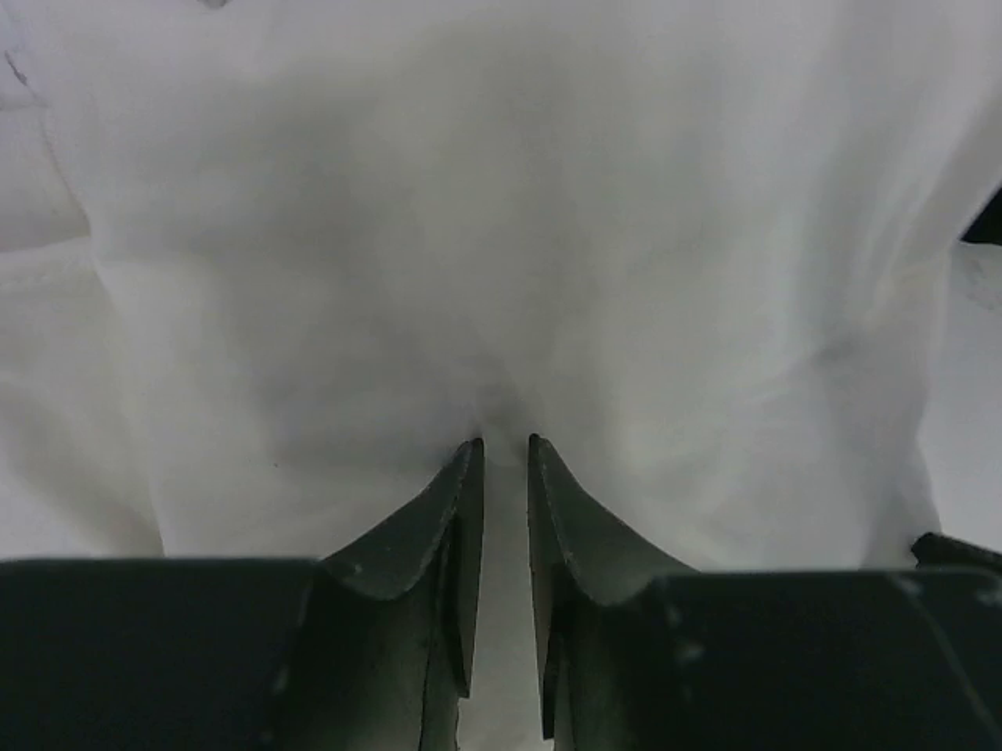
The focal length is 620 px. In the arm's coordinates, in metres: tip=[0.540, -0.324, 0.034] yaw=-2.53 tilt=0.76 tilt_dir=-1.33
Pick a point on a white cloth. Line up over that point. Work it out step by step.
White cloth: pixel (645, 233)
Going straight down, the gripper lands at: (501, 452)
Offset right in the image ≈ 0.035 m
Offset up in the image ≈ 0.052 m
Image right, in the arm's axes = (cos(yaw), sin(yaw)) = (cos(-2.53), sin(-2.53)) = (-0.819, -0.574)
Image up, in the arm's axes = (-sin(yaw), cos(yaw)) = (0.574, -0.819)
Move = offset right × image right + offset up × image up = 0.035 × (-0.819, -0.574) + 0.052 × (0.574, -0.819) = (0.001, -0.063) m
New position = tip + move = (0.540, -0.324) + (0.001, -0.063) = (0.541, -0.387) m
Length of the move = √(0.001² + (-0.063)²) = 0.063 m
Lined up to begin with (within 0.02 m)? 0.063 ≥ 0.02, so no
